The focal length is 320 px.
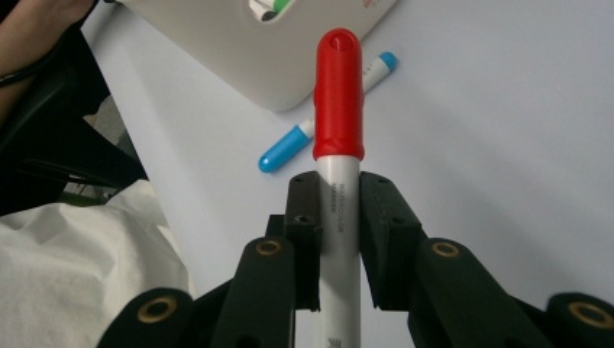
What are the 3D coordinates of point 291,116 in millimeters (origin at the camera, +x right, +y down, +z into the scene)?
(-13, -50, 276)

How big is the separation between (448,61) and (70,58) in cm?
50.7

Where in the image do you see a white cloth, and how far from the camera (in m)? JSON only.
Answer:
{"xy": [80, 261], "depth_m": 0.362}

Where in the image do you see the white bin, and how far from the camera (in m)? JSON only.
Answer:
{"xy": [239, 50], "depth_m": 0.195}

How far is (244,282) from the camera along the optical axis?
0.061 m

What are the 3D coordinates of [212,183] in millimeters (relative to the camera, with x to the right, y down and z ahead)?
(-88, 9, 295)

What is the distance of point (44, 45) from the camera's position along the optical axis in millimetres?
420

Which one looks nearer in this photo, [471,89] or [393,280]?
[393,280]

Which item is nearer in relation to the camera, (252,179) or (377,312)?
(377,312)

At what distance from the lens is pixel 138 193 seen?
460 millimetres

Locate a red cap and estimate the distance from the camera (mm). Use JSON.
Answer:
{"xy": [338, 93], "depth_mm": 104}

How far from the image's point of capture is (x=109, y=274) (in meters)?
0.365

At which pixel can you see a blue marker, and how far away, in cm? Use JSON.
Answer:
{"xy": [290, 148], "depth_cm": 25.1}

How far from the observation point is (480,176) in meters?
0.198

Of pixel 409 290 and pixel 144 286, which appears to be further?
pixel 144 286

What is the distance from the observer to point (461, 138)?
21.0 centimetres

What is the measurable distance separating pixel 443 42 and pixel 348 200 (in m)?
0.196

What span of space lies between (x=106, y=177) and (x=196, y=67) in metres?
0.359

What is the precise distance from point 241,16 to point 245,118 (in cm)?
12.9

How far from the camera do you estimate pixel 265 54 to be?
207mm

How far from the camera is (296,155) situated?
262 mm
